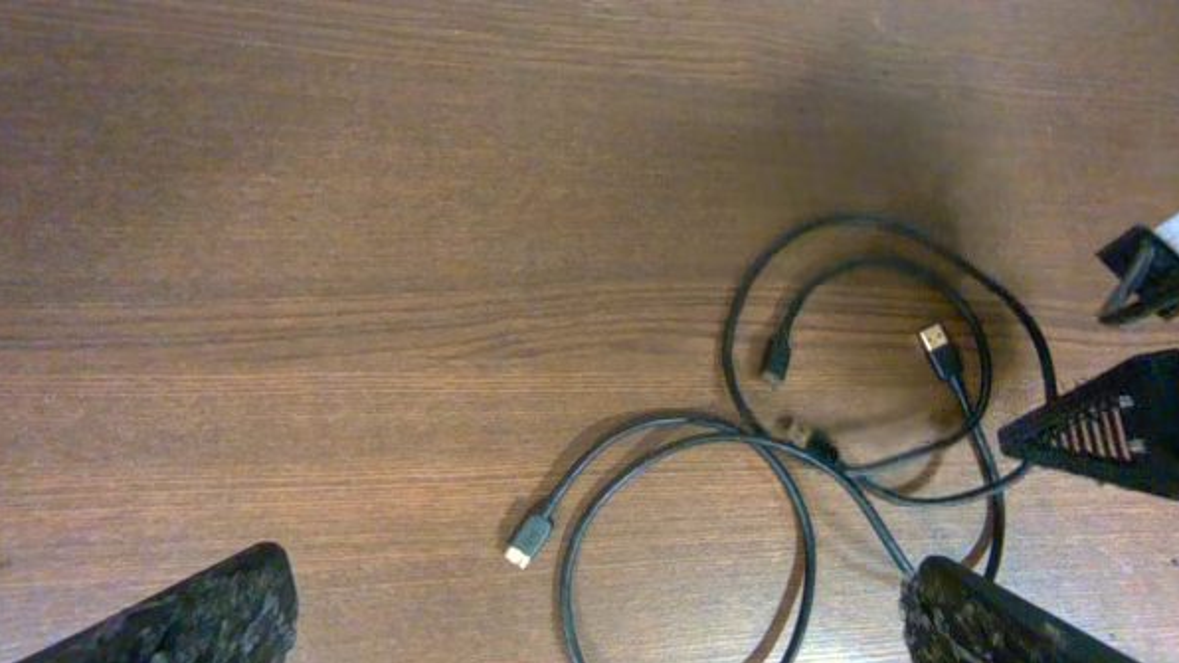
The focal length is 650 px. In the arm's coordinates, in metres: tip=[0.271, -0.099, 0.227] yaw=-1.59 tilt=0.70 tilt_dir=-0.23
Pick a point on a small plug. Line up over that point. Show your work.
Small plug: at (531, 533)
Where the gripper would land: (529, 528)
Error right in the image ≈ 0.001 m
Error up in the image ≈ -0.002 m
Image right, in the arm's axes = (cos(yaw), sin(yaw)) = (cos(-1.59), sin(-1.59)) = (-0.019, -1.000)
Image up, in the arm's axes = (-sin(yaw), cos(yaw)) = (1.000, -0.019)
Move = error right × image right + error up × image up = 0.001 × (-0.019, -1.000) + (-0.002) × (1.000, -0.019) = (-0.002, -0.001) m
Goal = tip + move = (0.271, -0.099) + (-0.002, -0.001) = (0.269, -0.100) m
Distance to move = √((-0.002)² + (-0.001)²) = 0.002 m
Already lined up (within 0.02 m)? 0.002 < 0.02, so yes
